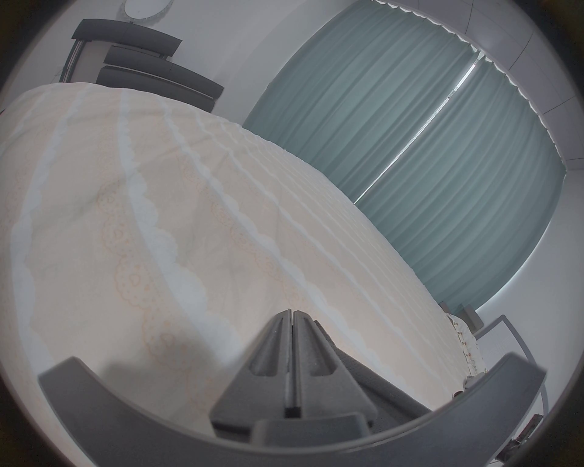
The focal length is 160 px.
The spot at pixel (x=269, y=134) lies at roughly 162.3 centimetres from the camera.
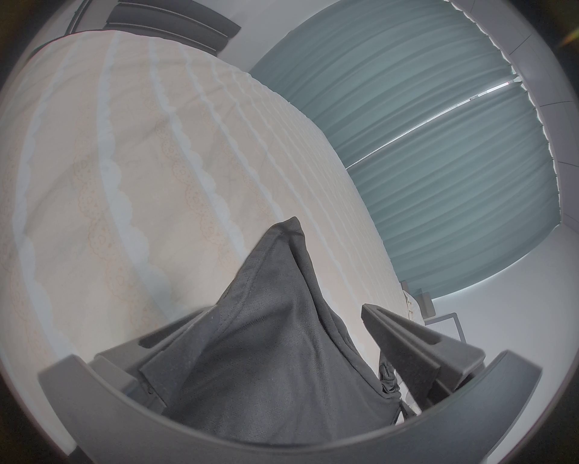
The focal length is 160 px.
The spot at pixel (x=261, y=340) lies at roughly 10.9 centimetres from the camera.
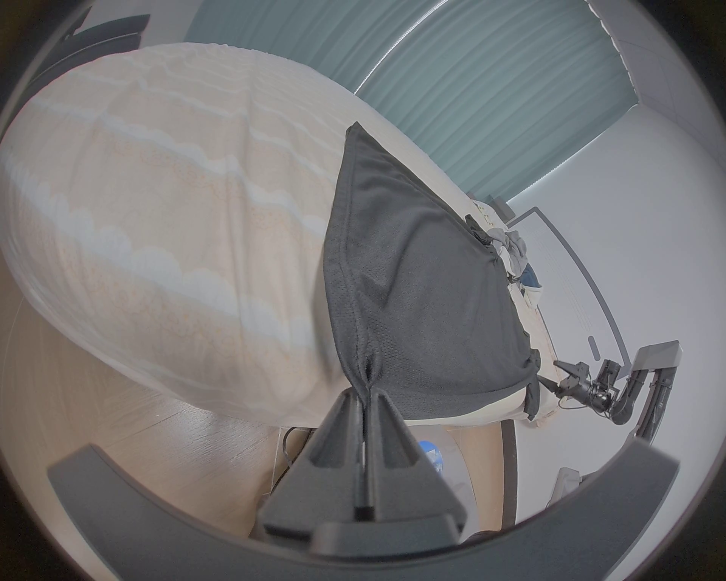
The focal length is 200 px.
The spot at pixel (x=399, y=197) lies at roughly 24.8 centimetres from the camera.
